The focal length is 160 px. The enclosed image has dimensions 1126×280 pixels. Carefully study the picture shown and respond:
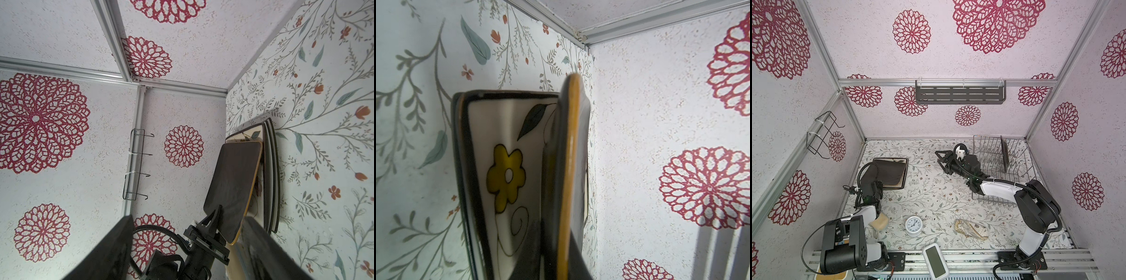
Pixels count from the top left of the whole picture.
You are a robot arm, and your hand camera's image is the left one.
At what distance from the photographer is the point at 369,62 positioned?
18.8 cm

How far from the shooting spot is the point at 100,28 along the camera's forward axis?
0.439 m

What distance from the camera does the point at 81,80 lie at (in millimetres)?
644

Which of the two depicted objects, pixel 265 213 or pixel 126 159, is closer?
pixel 265 213

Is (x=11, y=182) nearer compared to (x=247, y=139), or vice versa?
(x=247, y=139)

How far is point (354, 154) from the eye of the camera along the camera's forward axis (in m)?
0.199

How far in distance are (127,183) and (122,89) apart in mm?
363

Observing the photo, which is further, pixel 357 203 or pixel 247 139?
pixel 247 139

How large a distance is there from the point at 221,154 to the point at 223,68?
303mm

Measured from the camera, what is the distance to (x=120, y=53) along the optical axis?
1.607 ft

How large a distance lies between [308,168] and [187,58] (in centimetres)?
45.7

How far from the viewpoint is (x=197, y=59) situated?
0.538 metres

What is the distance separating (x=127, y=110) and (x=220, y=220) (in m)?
0.516

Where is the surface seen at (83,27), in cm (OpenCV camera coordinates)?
(-29.1, -29.9, 43.7)

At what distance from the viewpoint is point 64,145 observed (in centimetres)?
59.6

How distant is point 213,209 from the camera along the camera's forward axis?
434mm

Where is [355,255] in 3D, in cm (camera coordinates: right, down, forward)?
(20.5, 13.2, 19.1)
